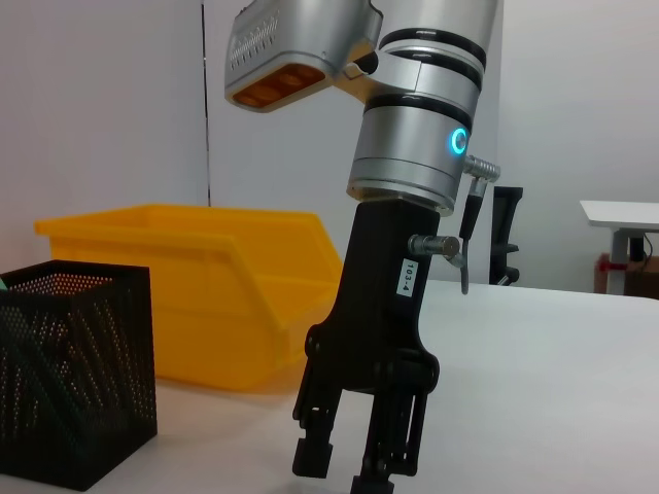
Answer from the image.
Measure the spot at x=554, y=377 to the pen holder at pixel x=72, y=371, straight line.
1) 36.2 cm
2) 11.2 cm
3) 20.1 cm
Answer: 1)
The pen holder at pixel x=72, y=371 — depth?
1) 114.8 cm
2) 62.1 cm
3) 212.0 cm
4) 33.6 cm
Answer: 4)
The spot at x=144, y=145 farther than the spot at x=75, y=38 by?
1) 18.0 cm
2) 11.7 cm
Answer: 2)
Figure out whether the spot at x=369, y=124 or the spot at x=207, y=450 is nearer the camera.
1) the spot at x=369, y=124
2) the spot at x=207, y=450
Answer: 1)
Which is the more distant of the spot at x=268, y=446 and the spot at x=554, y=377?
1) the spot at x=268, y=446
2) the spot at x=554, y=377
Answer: 2)
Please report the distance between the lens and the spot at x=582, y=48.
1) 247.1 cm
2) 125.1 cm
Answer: 1)
